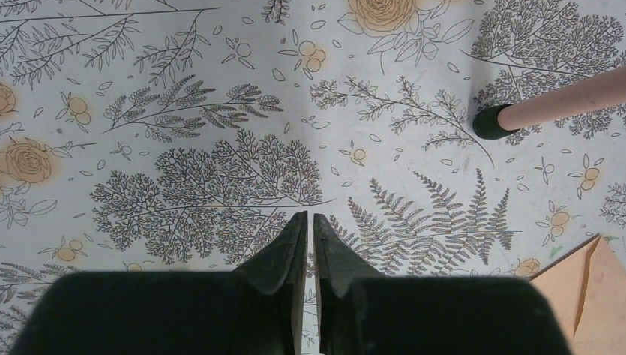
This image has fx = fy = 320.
Of the spot at pixel (507,270) and the spot at pixel (166,100), is the latter farther from the camera? Yes or no?
no
Of the spot at pixel (103,34) and the spot at pixel (151,257), is the latter farther from the camera? Yes or no?
yes
Of the spot at pixel (355,43) and the spot at pixel (420,224), is the latter farther from the camera? Yes or no?
yes
How far back from the lens is the spot at pixel (133,58) in cm? Round it.
19 centimeters
The spot at pixel (133,58) to the spot at pixel (420,224), how far in cm? Round it.
21 centimeters
Using depth, how far is the spot at pixel (103,34) from the spot at pixel (151,257) in cm? Round it.
15 centimeters
